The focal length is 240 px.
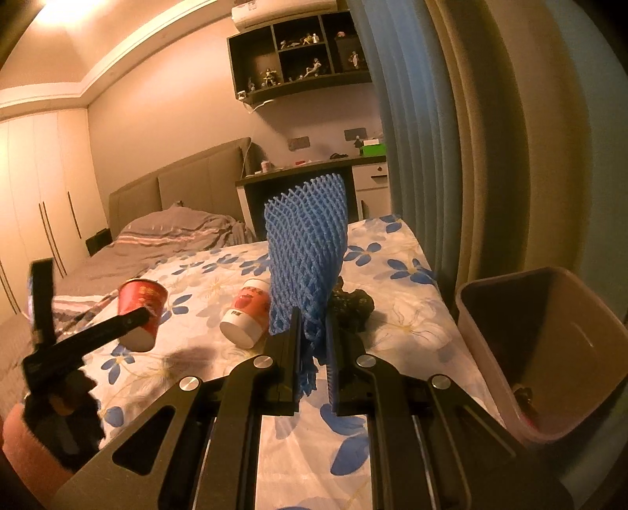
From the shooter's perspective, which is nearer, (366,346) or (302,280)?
(302,280)

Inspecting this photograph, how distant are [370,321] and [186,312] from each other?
338 mm

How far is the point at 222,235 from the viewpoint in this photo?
4.699 feet

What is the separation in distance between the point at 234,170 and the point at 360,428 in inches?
71.72

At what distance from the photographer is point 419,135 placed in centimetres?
64.2

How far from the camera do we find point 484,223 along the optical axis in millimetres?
364

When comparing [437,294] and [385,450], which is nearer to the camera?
[385,450]

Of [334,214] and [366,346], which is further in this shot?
[366,346]

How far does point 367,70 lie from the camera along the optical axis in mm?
1320

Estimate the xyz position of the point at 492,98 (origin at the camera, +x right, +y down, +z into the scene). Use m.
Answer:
(0.301, -0.266, 0.254)

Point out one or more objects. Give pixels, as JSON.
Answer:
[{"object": "bin", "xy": [550, 353]}, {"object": "blue foam net", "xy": [306, 258]}]

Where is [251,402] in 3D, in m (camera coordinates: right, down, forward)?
(-0.018, 0.044, 0.062)

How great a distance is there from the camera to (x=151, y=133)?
1.77 metres

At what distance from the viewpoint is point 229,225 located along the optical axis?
5.002ft

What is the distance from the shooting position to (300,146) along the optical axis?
1.82 m

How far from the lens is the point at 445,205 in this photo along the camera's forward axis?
0.53 meters

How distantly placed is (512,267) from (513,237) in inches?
2.46

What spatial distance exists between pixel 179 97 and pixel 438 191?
229.3 centimetres
